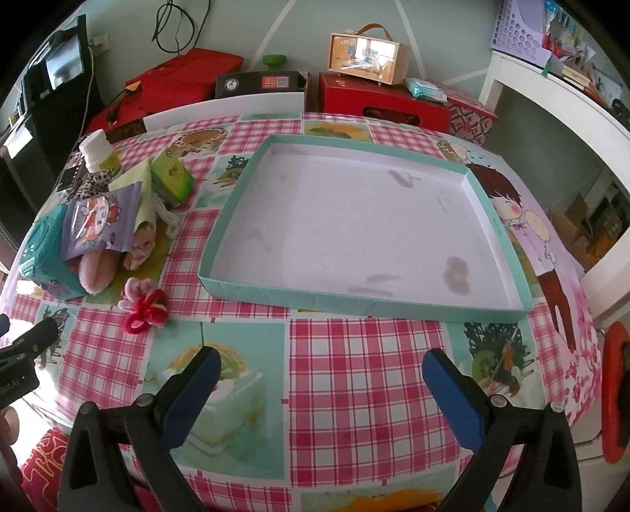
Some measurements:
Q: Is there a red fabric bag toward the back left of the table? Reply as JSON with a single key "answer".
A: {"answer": "yes"}
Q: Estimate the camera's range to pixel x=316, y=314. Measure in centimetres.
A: ~18.4 cm
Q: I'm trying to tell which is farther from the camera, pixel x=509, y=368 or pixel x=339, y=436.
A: pixel x=509, y=368
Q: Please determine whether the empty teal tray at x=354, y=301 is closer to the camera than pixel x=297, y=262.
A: yep
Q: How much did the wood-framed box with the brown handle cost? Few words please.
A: Can't tell from the photo.
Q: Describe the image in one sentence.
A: Black gripper jaws reach in over a table with a red-and-white checked cloth, with assorted small items piled at the left and boxes along the back.
